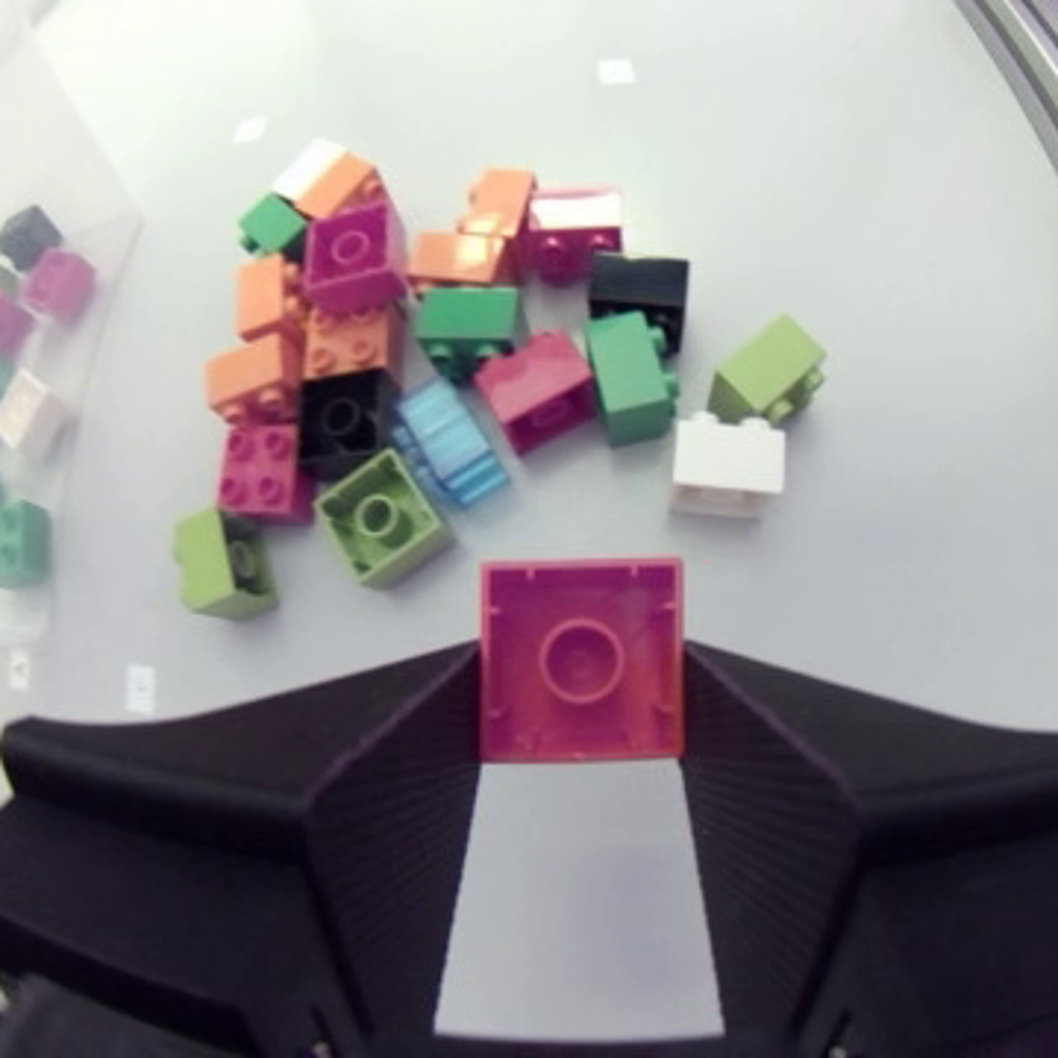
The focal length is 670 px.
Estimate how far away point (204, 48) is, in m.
0.332
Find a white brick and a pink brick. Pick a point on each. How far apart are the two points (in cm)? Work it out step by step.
White brick: pixel (730, 456), depth: about 18.7 cm
Pink brick: pixel (580, 671), depth: about 9.6 cm
Offset across the image: about 5.5 cm
Depth offset = 18.7 - 9.6 = 9.1 cm
Total distance = sqrt(offset across the image^2 + depth offset^2) = sqrt(5.5^2 + 9.1^2) = 10.6 cm
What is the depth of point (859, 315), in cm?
23.1
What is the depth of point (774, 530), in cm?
21.1
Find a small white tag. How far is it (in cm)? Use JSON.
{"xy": [142, 677], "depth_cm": 21.0}
